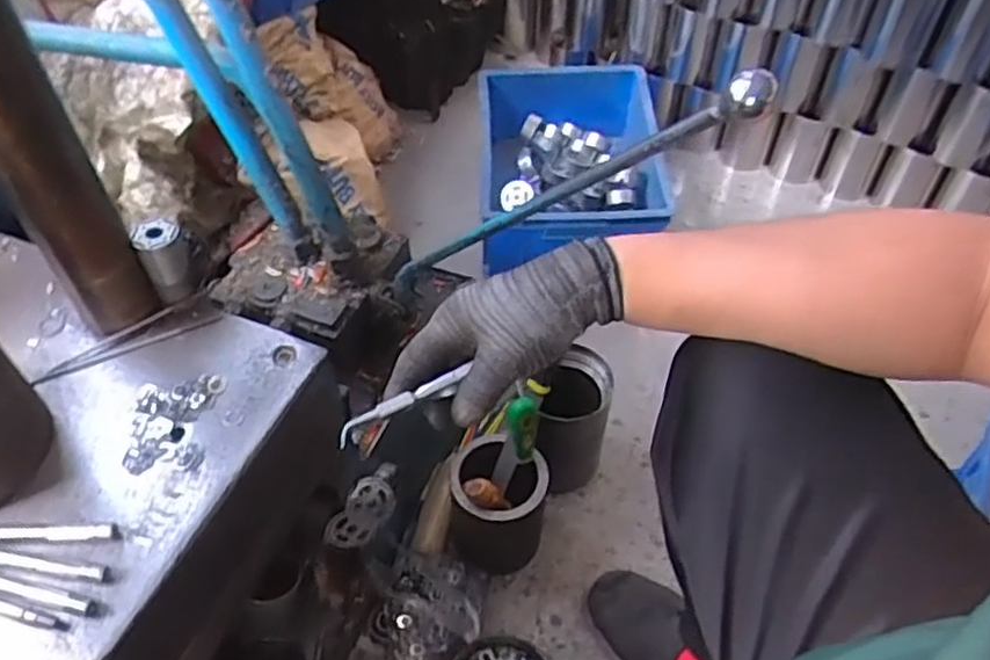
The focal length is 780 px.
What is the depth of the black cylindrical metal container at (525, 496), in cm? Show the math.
Opposite edges: (499, 434), (499, 575)
Actual size ≈ 17.2 cm
Size in the image = 575 - 434 = 141 px
Distance = focal length * actual size / size in the image = 780 * 17.2 / 141 = 95.1 cm
